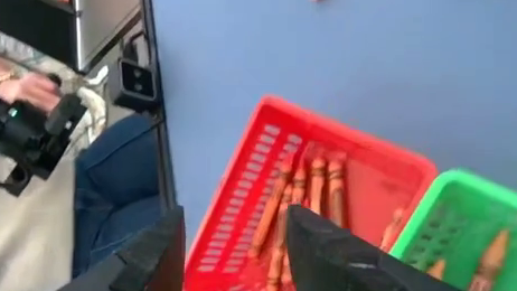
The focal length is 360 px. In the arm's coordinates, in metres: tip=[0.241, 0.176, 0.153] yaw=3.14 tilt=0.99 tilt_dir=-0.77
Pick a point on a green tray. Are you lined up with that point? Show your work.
Green tray: at (469, 207)
Going straight down, the gripper lands at: (395, 235)
Gap right in the picture ≈ 0.033 m
Gap up in the picture ≈ 0.012 m
Picture right, in the arm's axes = (cos(yaw), sin(yaw)) = (cos(3.14), sin(3.14)) = (-1.000, 0.002)
Picture up, in the arm's axes = (-sin(yaw), cos(yaw)) = (-0.002, -1.000)
Move = gap right × picture right + gap up × picture up = 0.033 × (-1.000, 0.002) + 0.012 × (-0.002, -1.000) = (-0.033, -0.012) m
Target = tip + move = (0.241, 0.176) + (-0.033, -0.012) = (0.208, 0.164) m
Distance to move = √((-0.033)² + (-0.012)²) = 0.035 m
Lined up (within 0.02 m)? 0.035 ≥ 0.02, so no
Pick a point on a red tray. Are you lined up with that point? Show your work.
Red tray: at (223, 260)
Going straight down, the gripper lands at: (395, 235)
Gap right in the picture ≈ -0.129 m
Gap up in the picture ≈ -0.013 m
Picture right, in the arm's axes = (cos(yaw), sin(yaw)) = (cos(3.14), sin(3.14)) = (-1.000, 0.002)
Picture up, in the arm's axes = (-sin(yaw), cos(yaw)) = (-0.002, -1.000)
Move = gap right × picture right + gap up × picture up = -0.129 × (-1.000, 0.002) + (-0.013) × (-0.002, -1.000) = (0.129, 0.013) m
Target = tip + move = (0.241, 0.176) + (0.129, 0.013) = (0.370, 0.189) m
Distance to move = √(0.129² + 0.013²) = 0.130 m
Lined up (within 0.02 m)? 0.130 ≥ 0.02, so no
